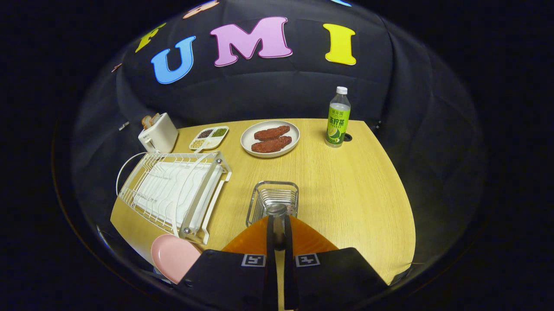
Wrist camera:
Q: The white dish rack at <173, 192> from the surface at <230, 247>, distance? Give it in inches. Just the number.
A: 15.8
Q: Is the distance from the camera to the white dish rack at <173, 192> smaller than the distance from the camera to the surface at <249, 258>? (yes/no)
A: No.
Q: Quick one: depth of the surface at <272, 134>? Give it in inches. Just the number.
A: 18.9
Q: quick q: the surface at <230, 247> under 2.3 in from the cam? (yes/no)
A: No.
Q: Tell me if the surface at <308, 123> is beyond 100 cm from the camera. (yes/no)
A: No.
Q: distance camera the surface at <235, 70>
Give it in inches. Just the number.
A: 19.0
